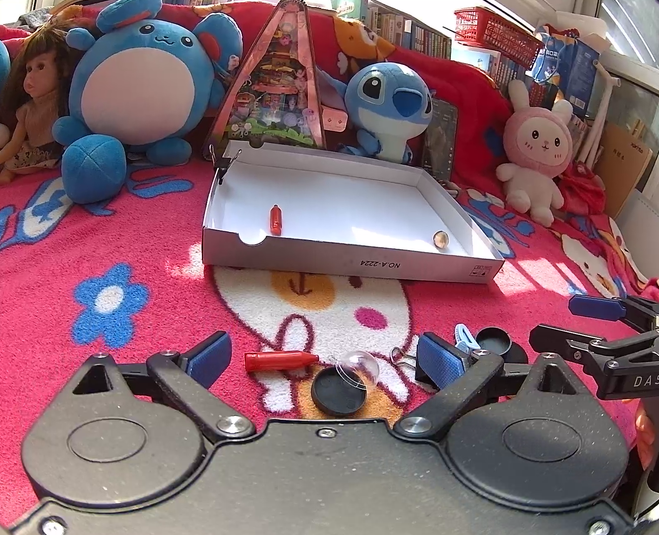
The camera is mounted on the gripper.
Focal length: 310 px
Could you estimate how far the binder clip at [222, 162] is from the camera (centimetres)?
roughly 31.4 cm

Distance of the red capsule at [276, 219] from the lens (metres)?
roughly 0.297 m

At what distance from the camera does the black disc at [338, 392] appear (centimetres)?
roughly 18.1 cm

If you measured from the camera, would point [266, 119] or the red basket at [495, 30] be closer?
point [266, 119]

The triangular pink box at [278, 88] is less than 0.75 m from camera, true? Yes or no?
yes

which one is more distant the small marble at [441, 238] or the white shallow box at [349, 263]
the small marble

